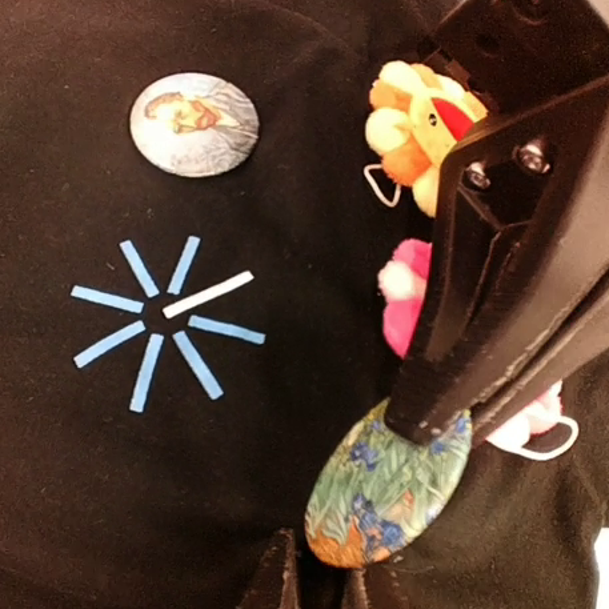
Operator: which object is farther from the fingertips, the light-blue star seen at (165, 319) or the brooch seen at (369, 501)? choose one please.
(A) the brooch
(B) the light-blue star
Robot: (B) the light-blue star
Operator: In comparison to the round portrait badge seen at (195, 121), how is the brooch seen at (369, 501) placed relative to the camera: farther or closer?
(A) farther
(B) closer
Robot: (B) closer
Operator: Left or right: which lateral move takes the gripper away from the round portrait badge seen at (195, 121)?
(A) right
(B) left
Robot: (A) right
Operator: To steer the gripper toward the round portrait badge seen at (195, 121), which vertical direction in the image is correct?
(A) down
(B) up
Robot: (B) up
